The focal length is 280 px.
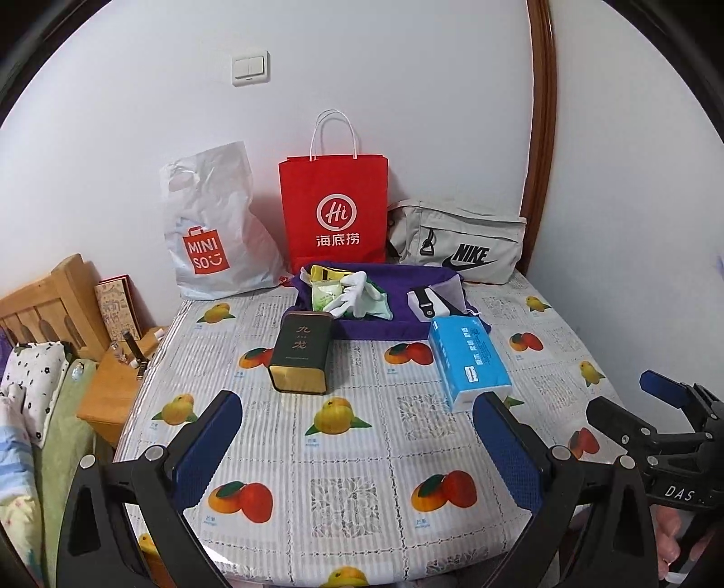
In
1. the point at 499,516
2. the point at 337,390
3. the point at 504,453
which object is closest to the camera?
the point at 504,453

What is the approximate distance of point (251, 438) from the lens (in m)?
0.33

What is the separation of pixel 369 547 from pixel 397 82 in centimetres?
86.1

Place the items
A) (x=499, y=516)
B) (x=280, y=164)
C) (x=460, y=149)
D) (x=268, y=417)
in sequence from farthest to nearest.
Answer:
(x=460, y=149)
(x=280, y=164)
(x=268, y=417)
(x=499, y=516)

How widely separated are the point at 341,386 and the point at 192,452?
0.35 meters

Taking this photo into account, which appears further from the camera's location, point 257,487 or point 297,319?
point 297,319

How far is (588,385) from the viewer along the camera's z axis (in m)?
0.38

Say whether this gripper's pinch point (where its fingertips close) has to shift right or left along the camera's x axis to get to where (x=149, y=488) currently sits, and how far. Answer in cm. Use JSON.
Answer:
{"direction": "left", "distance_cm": 5.7}

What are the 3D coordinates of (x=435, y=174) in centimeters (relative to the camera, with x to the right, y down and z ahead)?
(20.7, -37.3, 65.6)

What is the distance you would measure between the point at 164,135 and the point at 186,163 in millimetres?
277

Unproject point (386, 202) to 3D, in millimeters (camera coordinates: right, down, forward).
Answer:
(62, -243, 571)

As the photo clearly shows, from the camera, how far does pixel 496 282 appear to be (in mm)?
646

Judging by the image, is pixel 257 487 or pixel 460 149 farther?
pixel 460 149

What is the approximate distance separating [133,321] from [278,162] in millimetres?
660

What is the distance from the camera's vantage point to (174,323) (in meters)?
0.51

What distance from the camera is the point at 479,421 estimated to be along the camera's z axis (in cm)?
10.4

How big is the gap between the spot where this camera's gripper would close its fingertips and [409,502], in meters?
0.24

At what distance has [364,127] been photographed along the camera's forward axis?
55.9 centimetres

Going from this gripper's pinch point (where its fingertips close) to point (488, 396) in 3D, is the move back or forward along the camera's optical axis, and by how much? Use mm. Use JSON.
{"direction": "back", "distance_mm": 30}

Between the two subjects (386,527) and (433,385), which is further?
(433,385)

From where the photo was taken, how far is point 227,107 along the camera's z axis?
0.46 metres

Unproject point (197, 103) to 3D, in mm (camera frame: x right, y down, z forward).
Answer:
(-383, -504, 436)

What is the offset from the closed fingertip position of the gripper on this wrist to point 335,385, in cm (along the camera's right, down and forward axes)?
(-3.4, 7.2, 27.9)

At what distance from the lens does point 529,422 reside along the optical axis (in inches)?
13.36

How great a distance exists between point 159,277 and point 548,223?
3.929 feet

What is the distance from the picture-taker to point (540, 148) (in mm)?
586

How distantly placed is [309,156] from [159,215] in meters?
0.43
